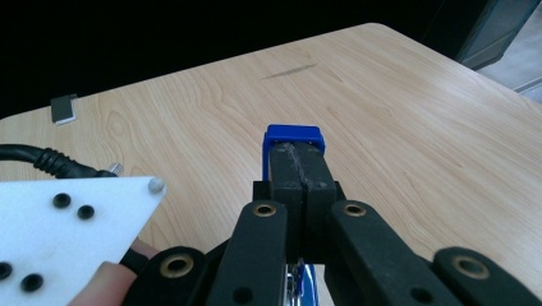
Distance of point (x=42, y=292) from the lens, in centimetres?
6.8 centimetres.

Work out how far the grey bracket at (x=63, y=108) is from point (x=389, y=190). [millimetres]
364 millimetres.

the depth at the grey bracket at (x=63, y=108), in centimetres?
31.8 centimetres.

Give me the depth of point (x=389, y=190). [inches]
10.1 inches.

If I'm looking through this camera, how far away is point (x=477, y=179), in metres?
0.268 metres.

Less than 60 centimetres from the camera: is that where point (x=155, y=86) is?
Yes.

